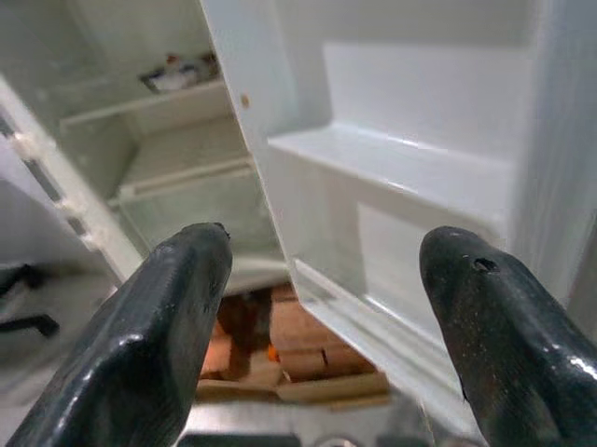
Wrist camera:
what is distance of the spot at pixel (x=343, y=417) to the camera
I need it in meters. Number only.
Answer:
0.816
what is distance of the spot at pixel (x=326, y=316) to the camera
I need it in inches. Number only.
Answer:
25.4
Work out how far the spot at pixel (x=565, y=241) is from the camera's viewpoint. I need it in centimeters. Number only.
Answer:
27.2
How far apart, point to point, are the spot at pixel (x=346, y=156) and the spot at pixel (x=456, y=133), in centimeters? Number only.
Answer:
12.2
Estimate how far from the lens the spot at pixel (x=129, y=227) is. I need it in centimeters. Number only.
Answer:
80.5
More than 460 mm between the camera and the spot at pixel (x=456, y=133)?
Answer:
no
